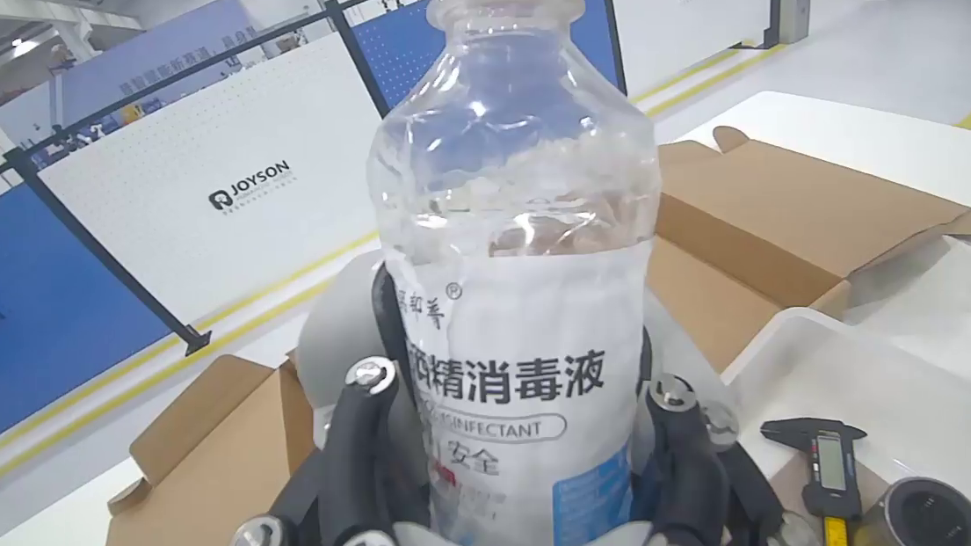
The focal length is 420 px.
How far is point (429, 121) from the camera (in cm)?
8.4
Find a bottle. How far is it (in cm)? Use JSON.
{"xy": [513, 224], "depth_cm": 7.9}
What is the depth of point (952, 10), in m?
2.60
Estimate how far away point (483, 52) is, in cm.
8.7
